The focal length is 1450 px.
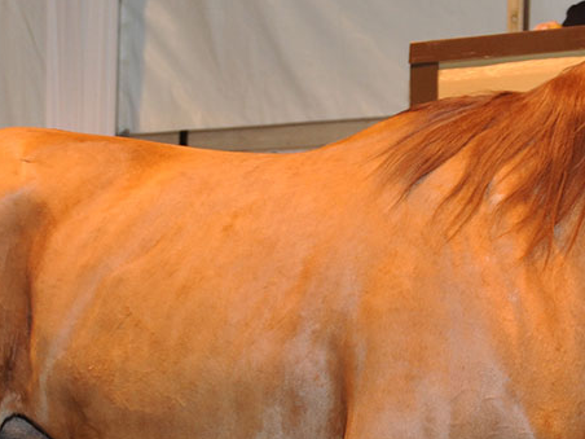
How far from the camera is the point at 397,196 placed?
2.24m

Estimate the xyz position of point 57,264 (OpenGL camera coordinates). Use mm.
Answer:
(-421, -82, -2602)

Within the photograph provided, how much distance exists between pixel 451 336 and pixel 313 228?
353 mm

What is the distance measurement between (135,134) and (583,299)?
4.99 metres

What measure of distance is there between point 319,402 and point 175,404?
10.8 inches

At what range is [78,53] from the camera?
22.4ft

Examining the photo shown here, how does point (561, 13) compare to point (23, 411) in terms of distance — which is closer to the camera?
point (23, 411)

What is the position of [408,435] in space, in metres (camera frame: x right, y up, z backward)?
(0.16, -0.30, -2.00)

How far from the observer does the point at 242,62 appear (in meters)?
6.56

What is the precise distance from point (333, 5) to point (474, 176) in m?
4.23

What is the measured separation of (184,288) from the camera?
2.37m

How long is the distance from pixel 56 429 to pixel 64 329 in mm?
202

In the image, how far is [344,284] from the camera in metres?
2.18

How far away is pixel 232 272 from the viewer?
2.33m

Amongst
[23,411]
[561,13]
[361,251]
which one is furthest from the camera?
[561,13]

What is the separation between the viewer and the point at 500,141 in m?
2.20

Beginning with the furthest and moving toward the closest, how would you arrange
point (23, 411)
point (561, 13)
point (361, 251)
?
point (561, 13) → point (23, 411) → point (361, 251)

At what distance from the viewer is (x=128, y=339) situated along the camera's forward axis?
2.41 metres

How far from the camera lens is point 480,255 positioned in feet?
6.83

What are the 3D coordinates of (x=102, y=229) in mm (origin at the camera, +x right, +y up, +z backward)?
(-338, -19, -2592)

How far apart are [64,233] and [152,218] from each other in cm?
20

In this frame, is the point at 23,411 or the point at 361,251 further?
the point at 23,411
